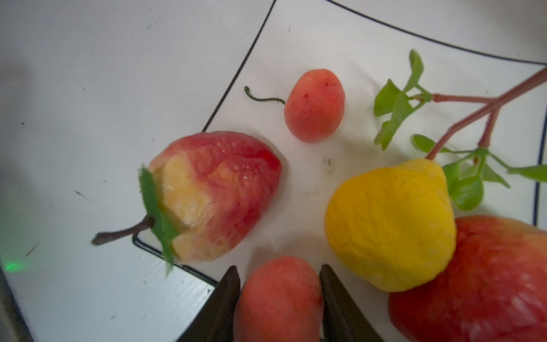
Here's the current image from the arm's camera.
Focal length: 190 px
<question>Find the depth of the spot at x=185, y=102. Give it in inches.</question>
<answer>6in</answer>
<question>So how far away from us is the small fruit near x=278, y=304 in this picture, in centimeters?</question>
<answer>7cm</answer>
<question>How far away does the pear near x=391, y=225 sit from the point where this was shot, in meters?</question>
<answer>0.08m</answer>
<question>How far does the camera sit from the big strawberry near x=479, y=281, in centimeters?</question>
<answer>8cm</answer>
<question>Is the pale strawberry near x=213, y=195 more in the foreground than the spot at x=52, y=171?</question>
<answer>yes</answer>
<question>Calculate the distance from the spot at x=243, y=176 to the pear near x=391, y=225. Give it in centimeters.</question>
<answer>7cm</answer>
